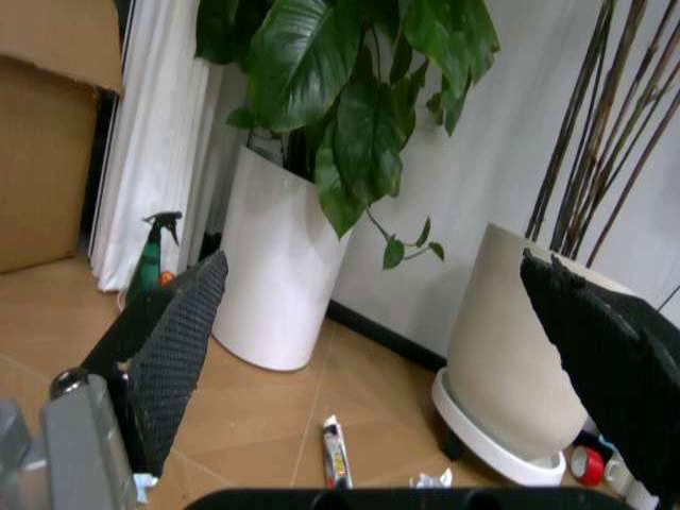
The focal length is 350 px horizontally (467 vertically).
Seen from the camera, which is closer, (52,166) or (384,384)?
(52,166)

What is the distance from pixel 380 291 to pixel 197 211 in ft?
2.413

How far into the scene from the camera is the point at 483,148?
129.5 centimetres

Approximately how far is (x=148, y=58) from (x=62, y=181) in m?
0.333

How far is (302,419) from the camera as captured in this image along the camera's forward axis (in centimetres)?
85.0

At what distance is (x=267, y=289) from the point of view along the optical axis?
2.963ft

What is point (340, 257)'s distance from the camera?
1.006 m

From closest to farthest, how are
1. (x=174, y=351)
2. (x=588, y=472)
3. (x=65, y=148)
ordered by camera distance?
(x=174, y=351), (x=65, y=148), (x=588, y=472)

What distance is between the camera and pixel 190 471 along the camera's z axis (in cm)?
61.1

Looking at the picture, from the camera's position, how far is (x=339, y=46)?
700mm

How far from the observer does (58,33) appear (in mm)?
748

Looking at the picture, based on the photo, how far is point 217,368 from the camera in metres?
0.872

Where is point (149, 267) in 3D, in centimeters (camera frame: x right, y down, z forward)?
(-48.5, 1.5, 87.5)

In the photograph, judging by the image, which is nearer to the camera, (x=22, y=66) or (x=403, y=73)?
(x=22, y=66)

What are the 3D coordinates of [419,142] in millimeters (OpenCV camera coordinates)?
(315, -337, 1321)

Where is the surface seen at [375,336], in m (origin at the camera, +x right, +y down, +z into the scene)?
(0.156, 0.238, 1.415)

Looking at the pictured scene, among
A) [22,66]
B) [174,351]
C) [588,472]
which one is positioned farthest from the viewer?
[588,472]

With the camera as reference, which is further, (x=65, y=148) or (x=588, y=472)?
(x=588, y=472)

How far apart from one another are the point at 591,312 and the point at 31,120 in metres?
1.068

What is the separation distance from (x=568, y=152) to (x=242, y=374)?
1267mm

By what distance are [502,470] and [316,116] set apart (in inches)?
31.73

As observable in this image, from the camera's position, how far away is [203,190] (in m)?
1.180

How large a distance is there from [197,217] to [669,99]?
5.541 ft
